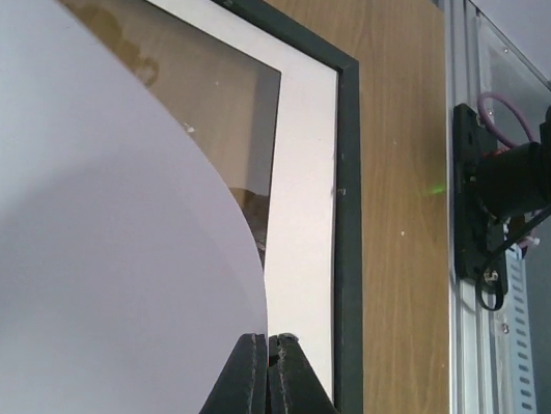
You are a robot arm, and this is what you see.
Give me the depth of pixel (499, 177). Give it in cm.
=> 37.5 cm
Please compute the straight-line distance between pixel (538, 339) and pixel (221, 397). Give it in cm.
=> 46.3 cm
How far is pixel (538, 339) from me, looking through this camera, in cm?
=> 41.9 cm
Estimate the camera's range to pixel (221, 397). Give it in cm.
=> 6.4 cm
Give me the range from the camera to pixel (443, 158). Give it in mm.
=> 409 mm
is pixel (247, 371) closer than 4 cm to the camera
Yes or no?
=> No
